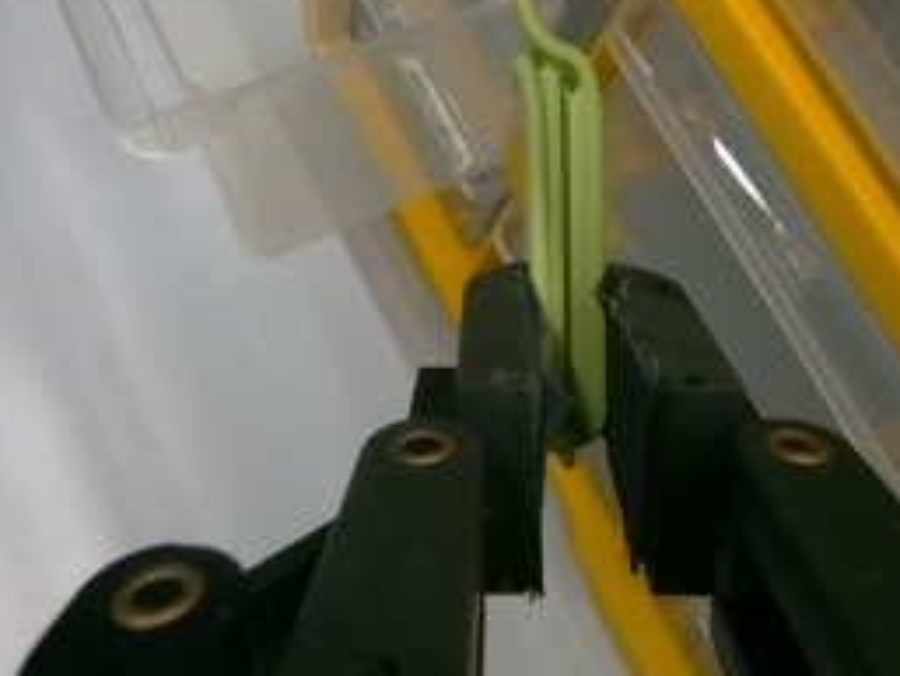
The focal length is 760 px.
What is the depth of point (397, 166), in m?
0.175
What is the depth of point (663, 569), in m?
0.079
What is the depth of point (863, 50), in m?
0.119
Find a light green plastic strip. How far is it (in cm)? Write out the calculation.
Pixel: (558, 89)
Edge pixels: (554, 38), (585, 443)
Apparent size = sqrt((585 - 554)^2 + (443 - 38)^2) = 406 px
True size: about 4.7 cm
Depth = focal length * true size / apparent size = 760 * 4.7 / 406 = 8.8 cm
